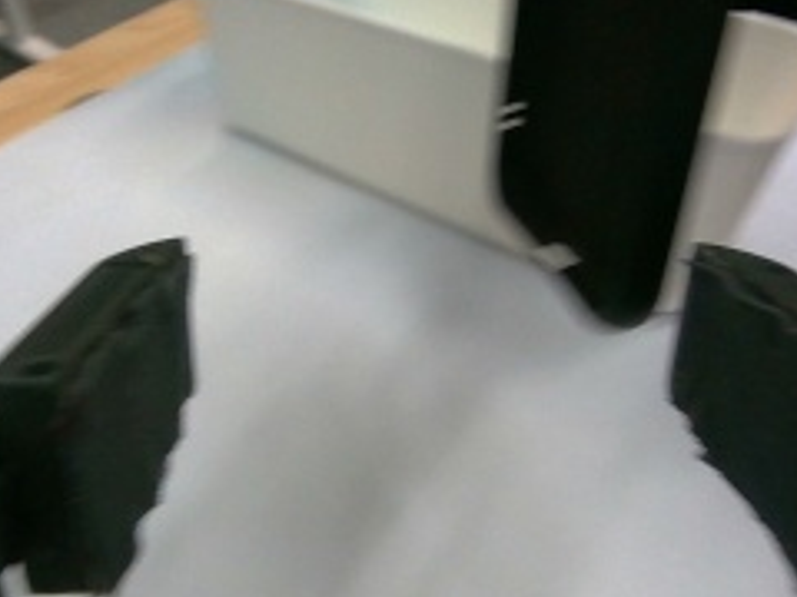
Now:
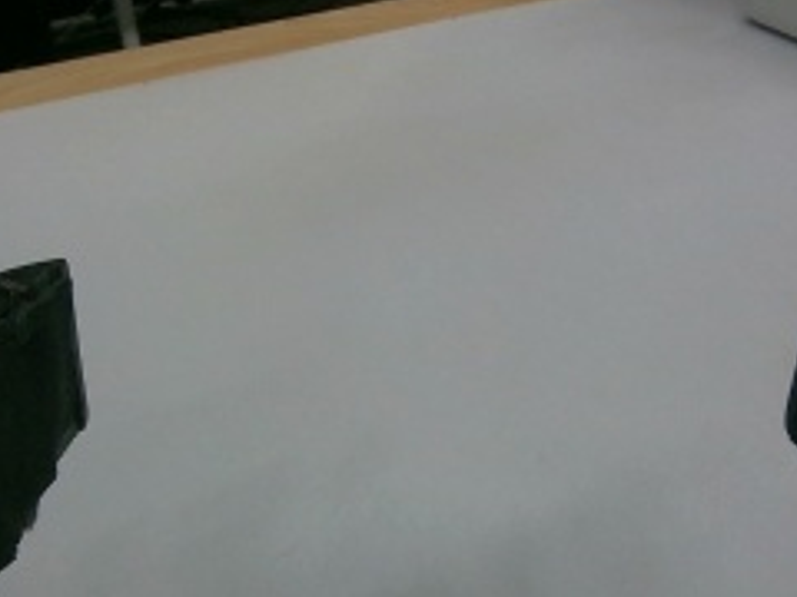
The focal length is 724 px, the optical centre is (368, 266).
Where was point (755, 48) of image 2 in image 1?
[241, 165]
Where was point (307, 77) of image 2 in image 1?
out of view
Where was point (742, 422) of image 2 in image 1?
out of view
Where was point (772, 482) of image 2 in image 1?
out of view
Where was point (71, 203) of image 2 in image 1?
out of view
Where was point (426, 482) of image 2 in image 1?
out of view
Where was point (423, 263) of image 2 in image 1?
out of view
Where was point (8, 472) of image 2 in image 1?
on the gripper
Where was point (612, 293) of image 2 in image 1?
out of view
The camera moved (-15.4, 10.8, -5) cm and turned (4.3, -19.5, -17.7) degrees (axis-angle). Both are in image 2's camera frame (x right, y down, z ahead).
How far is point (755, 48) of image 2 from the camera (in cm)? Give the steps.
Match in image 1: (241, 165)
Lens distortion: small
With the camera's turn undone = (241, 165) rotated by (-4.3, 19.5, 17.7) degrees = (514, 224)
Parallax in x = 514 − 755 = -241 px
Pixels from centre = 514 − 368 = 146 px
Depth = (focal length × move right − pixels from centre × move ahead) / parallax = (724 × (-15.4) − 146 × (-5)) / (-241) = (-11149.6 − (-730)) / (-241) = -10419.6 / (-241) = 43.2 cm
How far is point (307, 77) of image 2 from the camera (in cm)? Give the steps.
Match in image 1: out of view, so can't triangulate
Depth by eye ≈ 39.6 cm
